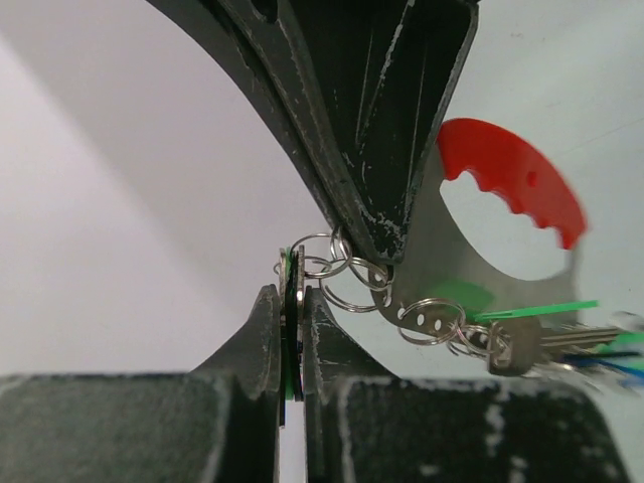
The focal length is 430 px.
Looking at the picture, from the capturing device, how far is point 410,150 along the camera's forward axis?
129 mm

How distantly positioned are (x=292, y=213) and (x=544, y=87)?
47.6 cm

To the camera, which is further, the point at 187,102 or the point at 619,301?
the point at 187,102

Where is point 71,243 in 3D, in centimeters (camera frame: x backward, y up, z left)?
(-63.4, -0.2, 37.9)

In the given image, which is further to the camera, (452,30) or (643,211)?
(643,211)

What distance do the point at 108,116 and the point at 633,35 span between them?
2.282 feet

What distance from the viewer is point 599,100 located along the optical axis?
39.7 cm

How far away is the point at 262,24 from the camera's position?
0.110 m

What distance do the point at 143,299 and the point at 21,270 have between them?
17.2 cm

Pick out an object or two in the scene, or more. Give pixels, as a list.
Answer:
- flat keyring [505, 176]

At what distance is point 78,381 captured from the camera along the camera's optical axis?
0.034 m

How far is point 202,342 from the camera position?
27.34 inches

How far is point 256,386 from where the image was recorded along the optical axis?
0.219 ft

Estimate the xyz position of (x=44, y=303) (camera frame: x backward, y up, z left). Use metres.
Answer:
(-0.600, -0.089, 0.399)

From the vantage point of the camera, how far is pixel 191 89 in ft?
2.539

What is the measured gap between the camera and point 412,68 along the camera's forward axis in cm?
12.4

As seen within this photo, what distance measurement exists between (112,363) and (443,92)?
64.8cm

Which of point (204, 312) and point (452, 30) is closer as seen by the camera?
point (452, 30)
